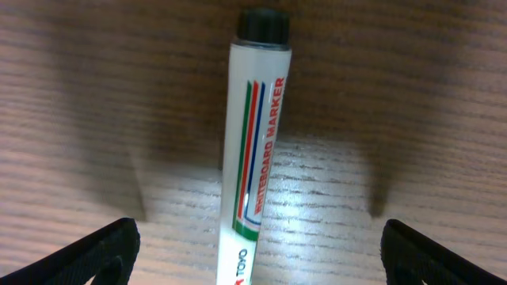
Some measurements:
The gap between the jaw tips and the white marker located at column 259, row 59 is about 6 centimeters.
